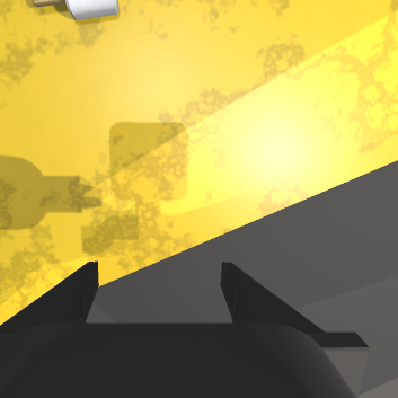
Question: So how far away from us is pixel column 204, row 288 in this picture?
Answer: Roughly 0.232 m

Question: Along the viewing direction, how far away is pixel column 302, row 2?
Answer: Roughly 0.196 m

Question: From the camera, how far is pixel column 196, row 293?
Answer: Roughly 0.233 m

Question: What's nearer the camera in this picture, pixel column 139, row 142 or pixel column 355, row 262?
Answer: Pixel column 139, row 142

Question: From the camera's viewpoint, is pixel column 103, row 44 closer in than pixel column 365, row 372? Yes or no?
Answer: Yes

